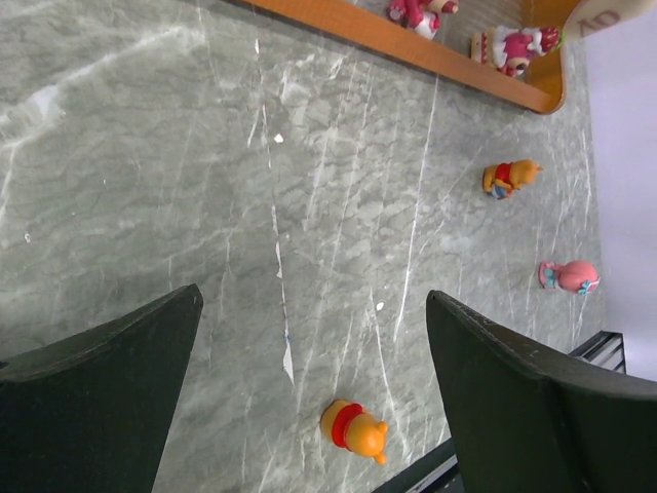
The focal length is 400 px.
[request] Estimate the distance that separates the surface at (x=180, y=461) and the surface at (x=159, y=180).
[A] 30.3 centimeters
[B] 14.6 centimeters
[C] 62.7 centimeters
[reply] B
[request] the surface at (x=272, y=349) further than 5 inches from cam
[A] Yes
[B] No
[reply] A
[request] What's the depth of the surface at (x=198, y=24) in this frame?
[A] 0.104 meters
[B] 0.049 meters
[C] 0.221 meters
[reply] C
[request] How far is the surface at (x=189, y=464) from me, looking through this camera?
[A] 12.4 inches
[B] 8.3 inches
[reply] B
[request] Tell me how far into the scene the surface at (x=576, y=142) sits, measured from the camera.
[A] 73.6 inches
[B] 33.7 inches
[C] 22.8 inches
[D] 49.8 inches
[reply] C
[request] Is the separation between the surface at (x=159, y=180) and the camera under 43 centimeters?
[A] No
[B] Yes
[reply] B
